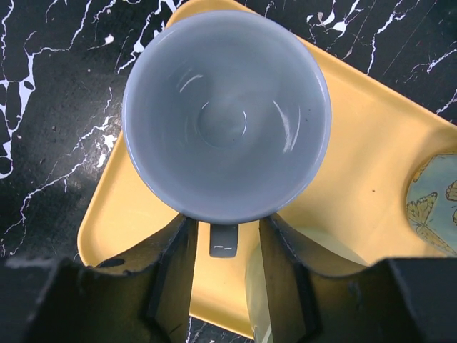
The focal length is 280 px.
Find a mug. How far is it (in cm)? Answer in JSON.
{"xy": [227, 111], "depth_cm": 13.9}
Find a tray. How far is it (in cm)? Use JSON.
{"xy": [384, 135], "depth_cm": 21.8}
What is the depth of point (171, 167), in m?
0.12
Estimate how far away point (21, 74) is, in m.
0.19
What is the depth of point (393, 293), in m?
0.03
